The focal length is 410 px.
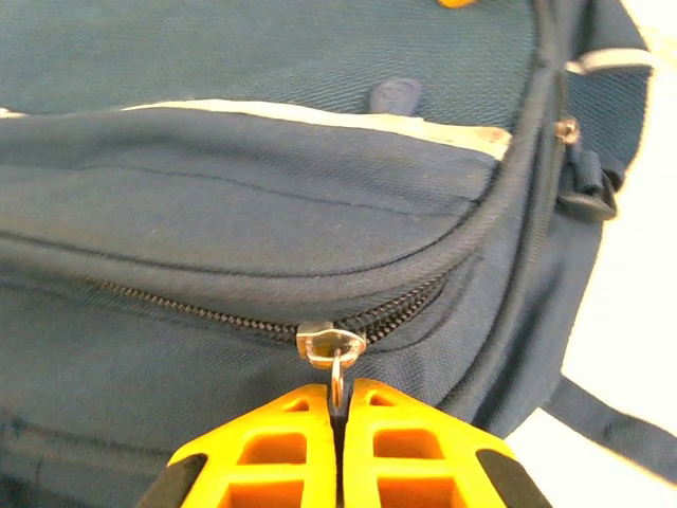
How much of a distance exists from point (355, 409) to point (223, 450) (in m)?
0.025

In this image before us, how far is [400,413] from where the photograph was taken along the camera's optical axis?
75 mm

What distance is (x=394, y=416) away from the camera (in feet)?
0.242

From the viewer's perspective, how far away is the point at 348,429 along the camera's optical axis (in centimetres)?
6.9

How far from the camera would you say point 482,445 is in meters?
0.064

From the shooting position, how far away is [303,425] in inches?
2.83

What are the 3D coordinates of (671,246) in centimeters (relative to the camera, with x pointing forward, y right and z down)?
(27.0, 22.3, -0.3)

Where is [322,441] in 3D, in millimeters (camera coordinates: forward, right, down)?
(66, -2, 31)

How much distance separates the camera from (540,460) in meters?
0.195

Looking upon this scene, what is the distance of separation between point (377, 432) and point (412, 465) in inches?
0.46

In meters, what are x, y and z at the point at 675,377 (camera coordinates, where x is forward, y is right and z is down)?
(0.228, 0.191, 0.070)

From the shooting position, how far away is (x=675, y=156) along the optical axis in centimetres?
30.3

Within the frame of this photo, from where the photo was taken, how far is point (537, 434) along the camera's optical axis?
0.199 meters

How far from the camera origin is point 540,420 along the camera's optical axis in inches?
7.94
